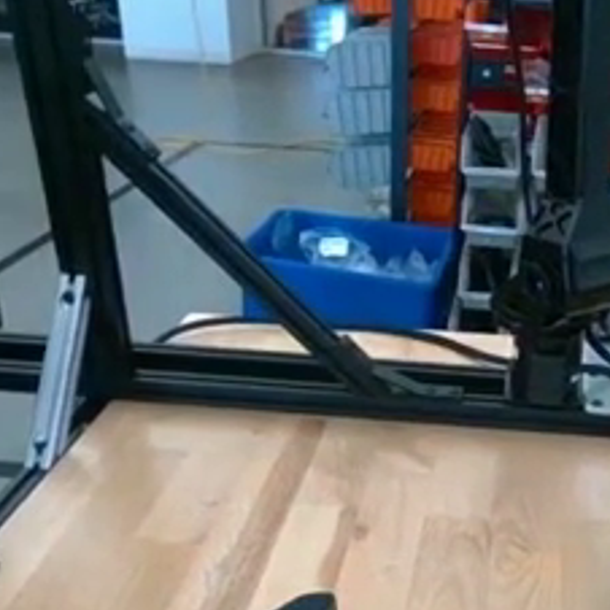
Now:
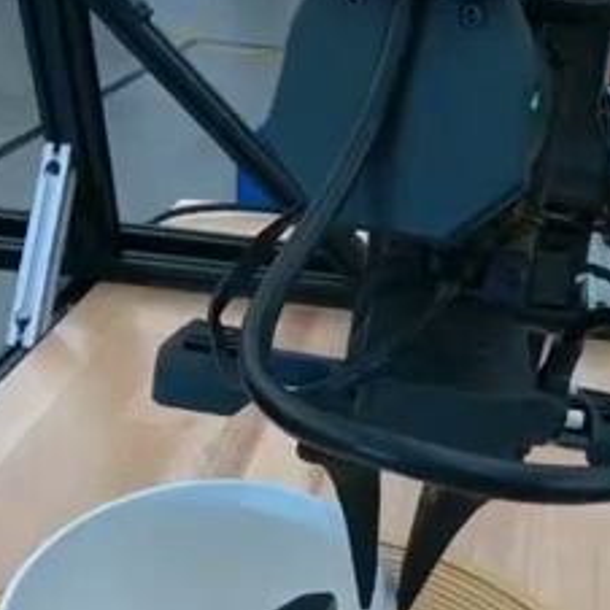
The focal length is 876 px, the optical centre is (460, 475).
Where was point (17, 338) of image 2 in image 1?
[35, 461]
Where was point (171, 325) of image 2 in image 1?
[184, 440]
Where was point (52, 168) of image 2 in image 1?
[68, 298]
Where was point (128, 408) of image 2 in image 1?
[143, 526]
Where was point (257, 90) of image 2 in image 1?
[260, 188]
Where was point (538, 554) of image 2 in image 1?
out of view
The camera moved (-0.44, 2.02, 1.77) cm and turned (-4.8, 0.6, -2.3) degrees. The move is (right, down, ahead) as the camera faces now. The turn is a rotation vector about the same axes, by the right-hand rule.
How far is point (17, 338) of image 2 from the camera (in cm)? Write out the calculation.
Same point in image 1: (35, 461)
Lens distortion: small
Without the rotation = (35, 461) rotated by (4.8, -0.6, 2.3) degrees = (24, 370)
Disparity in y = 370 − 338 = 32 px
Pixels from centre = 370 − 475 = -105 px
Depth = (focal length × move down − pixels from centre × move ahead) / disparity = (876 × 2.02 − (-105) × 1.77) / 32 = (1769.52 − (-185.85)) / 32 = 1955.37 / 32 = 61.1 cm
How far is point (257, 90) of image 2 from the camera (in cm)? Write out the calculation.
Same point in image 1: (260, 188)
Lens distortion: small
Without the rotation = (260, 188) rotated by (4.8, -0.6, 2.3) degrees = (257, 95)
Disparity in y = 95 − 90 = 5 px, too small to triangulate
Depth ≈ 379.5 cm
